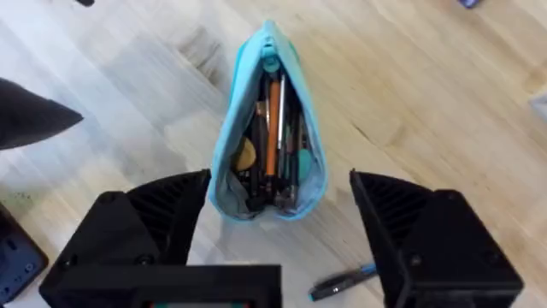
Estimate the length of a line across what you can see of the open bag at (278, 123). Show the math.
True span ≈ 8.9 cm
Endpoints: (226, 116), (318, 130)
Apparent span = sqrt((318 - 226)^2 + (130 - 116)^2) = 93 px
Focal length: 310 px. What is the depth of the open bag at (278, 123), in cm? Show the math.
Distance from the camera = focal length * true span / apparent span = 310 * 8.9 / 93 = 29.7 cm
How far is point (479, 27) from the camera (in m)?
0.419
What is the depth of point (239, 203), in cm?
33.5
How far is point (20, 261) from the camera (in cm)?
36.7
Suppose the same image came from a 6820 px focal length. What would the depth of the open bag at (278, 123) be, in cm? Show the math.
Distance from the camera = focal length * true span / apparent span = 6820 * 8.9 / 93 = 652.7 cm
